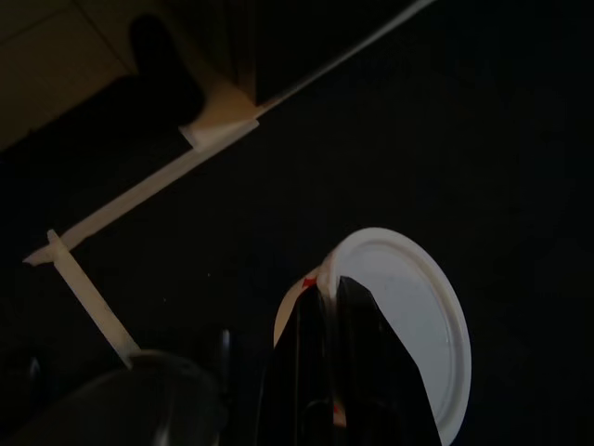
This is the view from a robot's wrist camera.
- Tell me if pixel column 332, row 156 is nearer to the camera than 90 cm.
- yes
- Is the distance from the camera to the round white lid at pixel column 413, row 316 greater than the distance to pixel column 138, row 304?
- no
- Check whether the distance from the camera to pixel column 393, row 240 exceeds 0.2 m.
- no
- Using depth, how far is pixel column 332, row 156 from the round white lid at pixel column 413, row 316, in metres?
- Best guess: 0.587 m.
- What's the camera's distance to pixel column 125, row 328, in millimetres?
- I'd say 627 mm.
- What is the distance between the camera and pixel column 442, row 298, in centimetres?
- Its depth is about 14.3 cm.
